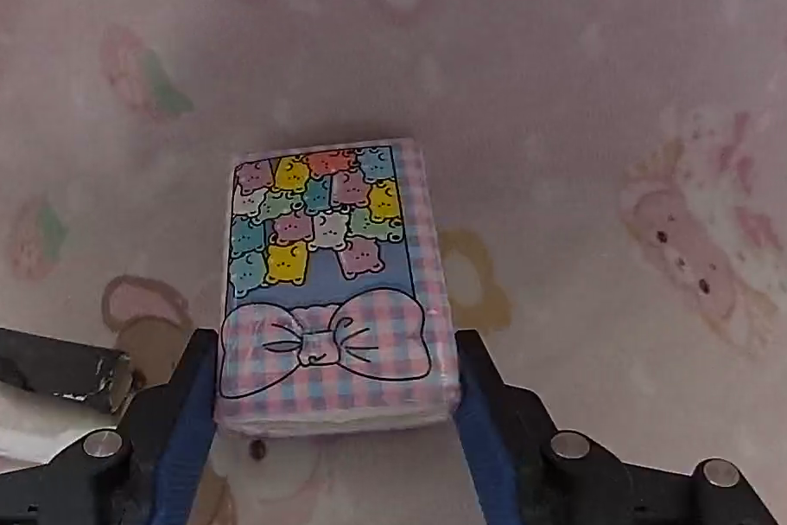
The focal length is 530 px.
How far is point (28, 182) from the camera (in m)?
0.173
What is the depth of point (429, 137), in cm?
14.3
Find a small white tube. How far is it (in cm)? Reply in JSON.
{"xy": [27, 440], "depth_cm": 12.0}
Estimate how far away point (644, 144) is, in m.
0.139
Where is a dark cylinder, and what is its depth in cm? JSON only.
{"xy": [53, 367], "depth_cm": 12.9}
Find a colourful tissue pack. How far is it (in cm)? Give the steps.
Location: (333, 289)
Edge pixels: (223, 301), (443, 279)
Size in pixels = sqrt((443 - 223)**2 + (301 - 279)**2) = 221 px
Physical size ~ 5.0 cm
Distance = focal length * physical size / size in pixels = 530 * 5.0 / 221 = 12.0 cm
